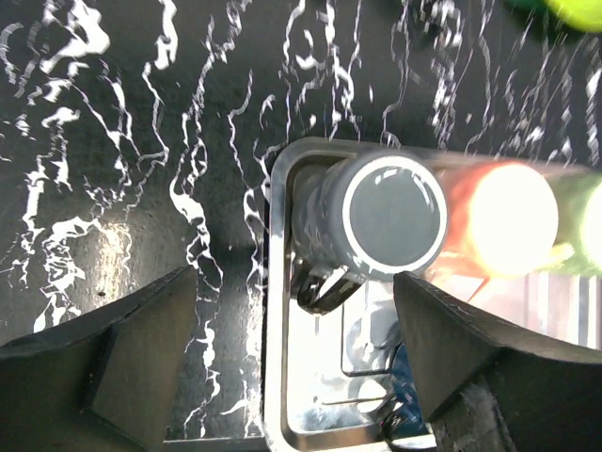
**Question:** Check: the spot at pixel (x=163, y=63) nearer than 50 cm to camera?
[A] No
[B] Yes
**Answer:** B

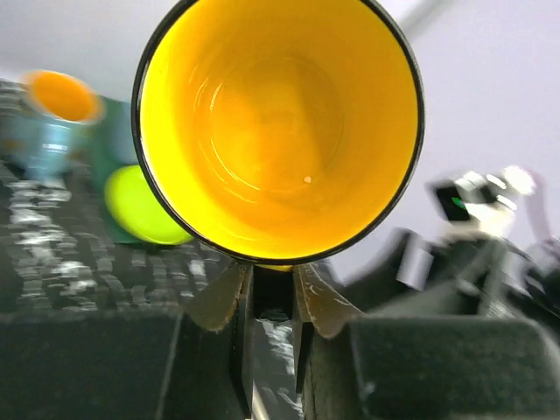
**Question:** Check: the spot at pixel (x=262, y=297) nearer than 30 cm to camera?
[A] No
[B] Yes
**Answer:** B

